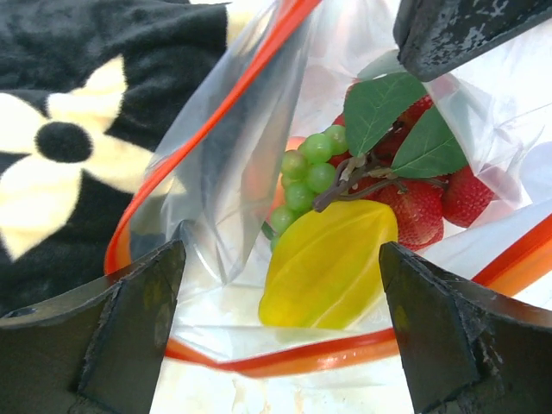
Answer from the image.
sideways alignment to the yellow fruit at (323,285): 2.0 cm to the right
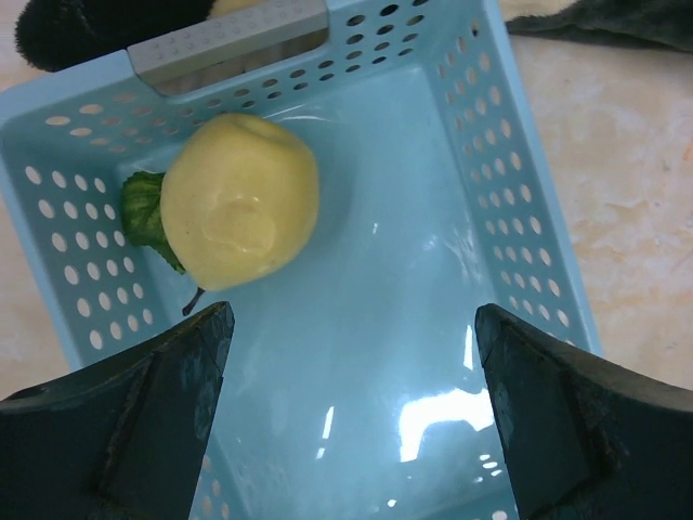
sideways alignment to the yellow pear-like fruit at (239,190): 4.9 cm to the left
